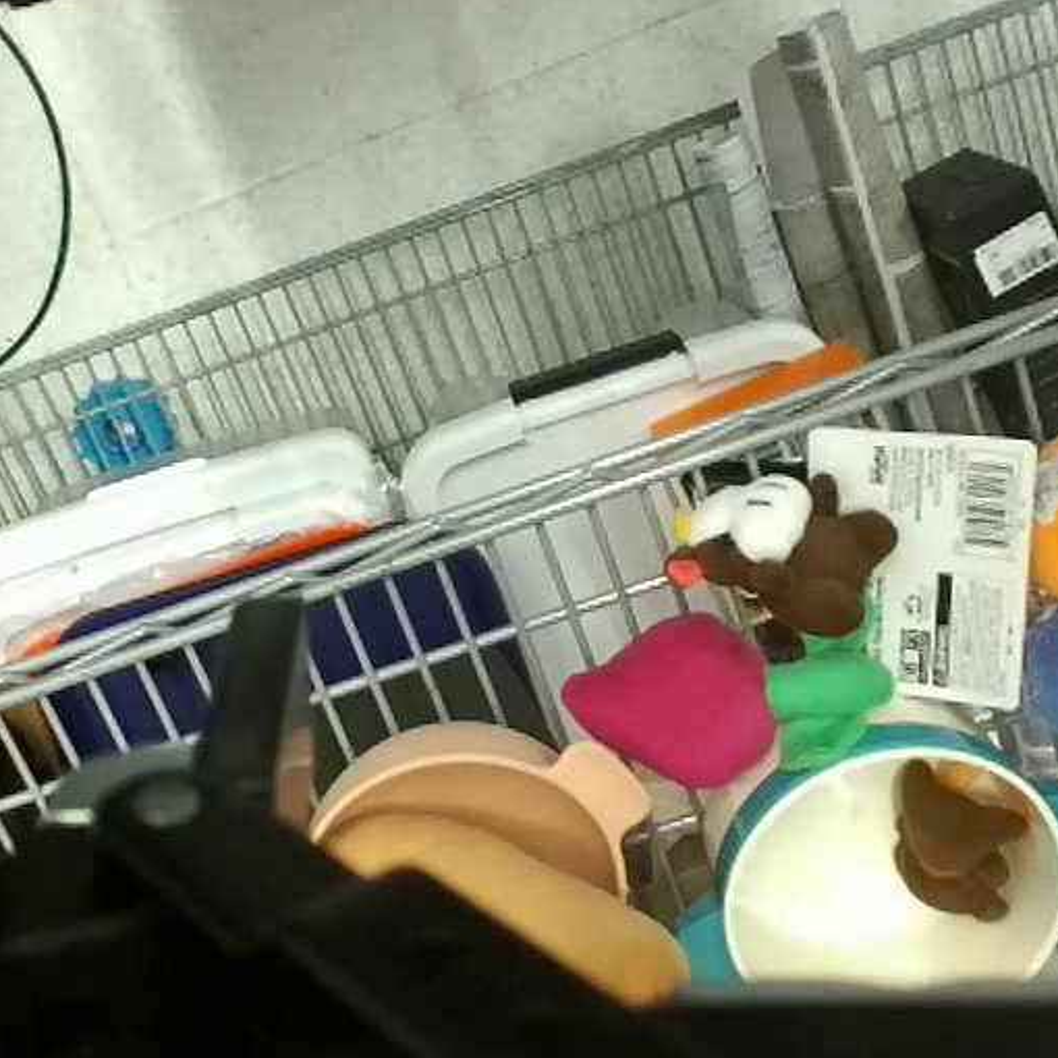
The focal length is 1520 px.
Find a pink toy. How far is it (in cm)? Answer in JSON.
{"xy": [666, 704], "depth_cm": 54.6}
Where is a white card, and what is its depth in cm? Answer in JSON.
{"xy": [942, 480], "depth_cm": 52.9}
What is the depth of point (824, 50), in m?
1.017
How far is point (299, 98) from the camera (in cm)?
121.2
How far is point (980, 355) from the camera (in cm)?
55.3
